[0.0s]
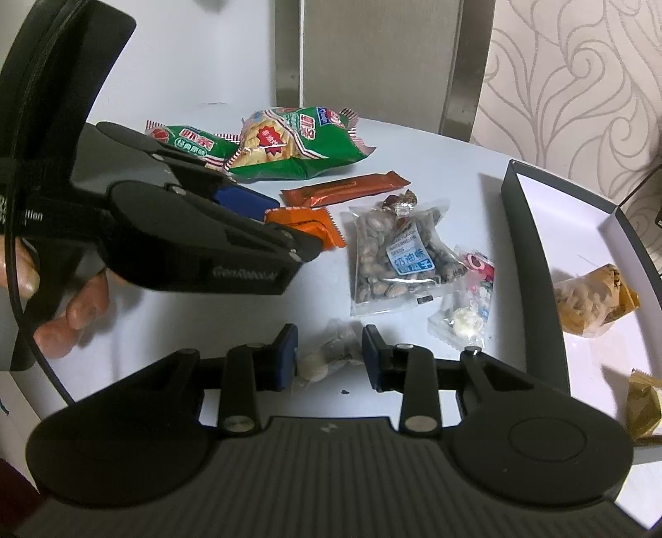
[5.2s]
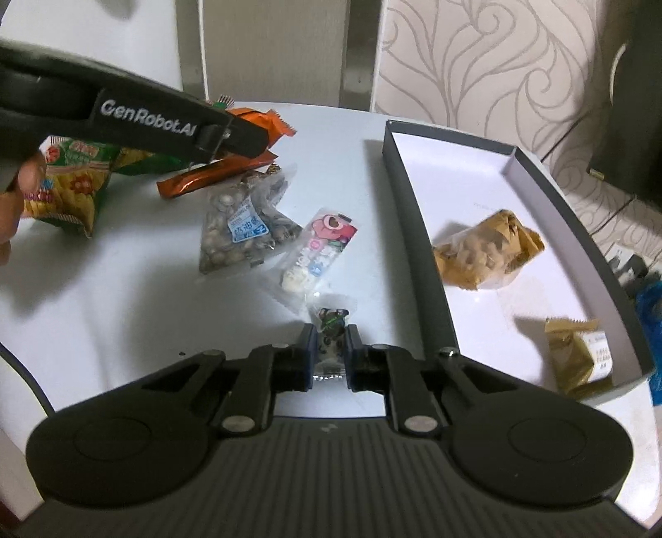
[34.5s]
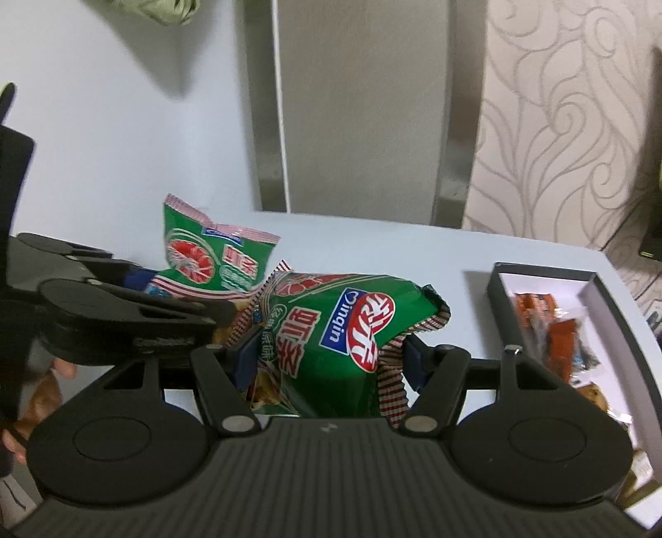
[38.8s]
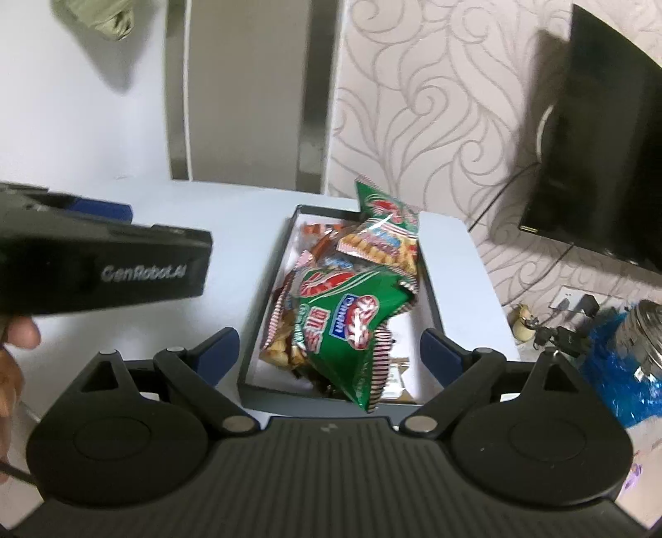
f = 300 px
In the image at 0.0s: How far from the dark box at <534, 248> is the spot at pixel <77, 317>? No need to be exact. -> 28 cm
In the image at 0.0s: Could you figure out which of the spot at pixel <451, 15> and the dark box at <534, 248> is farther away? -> The spot at pixel <451, 15>, by depth.
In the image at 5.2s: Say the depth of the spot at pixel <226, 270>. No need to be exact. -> That's 20 cm.
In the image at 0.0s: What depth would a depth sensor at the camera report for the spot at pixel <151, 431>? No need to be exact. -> It's about 5 cm away.
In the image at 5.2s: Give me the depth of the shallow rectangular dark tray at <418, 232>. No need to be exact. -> Around 19 cm.
